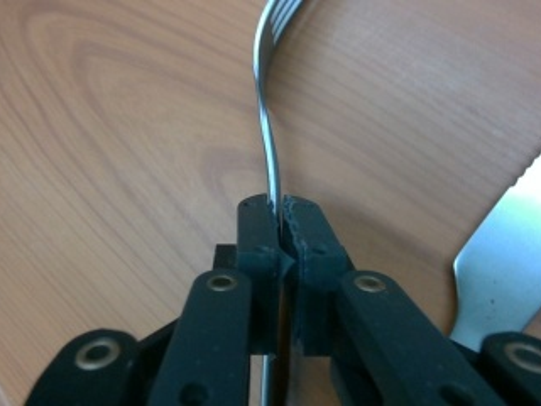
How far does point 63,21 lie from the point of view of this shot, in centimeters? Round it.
16
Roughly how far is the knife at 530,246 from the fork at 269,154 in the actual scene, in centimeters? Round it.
7
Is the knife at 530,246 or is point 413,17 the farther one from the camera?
point 413,17
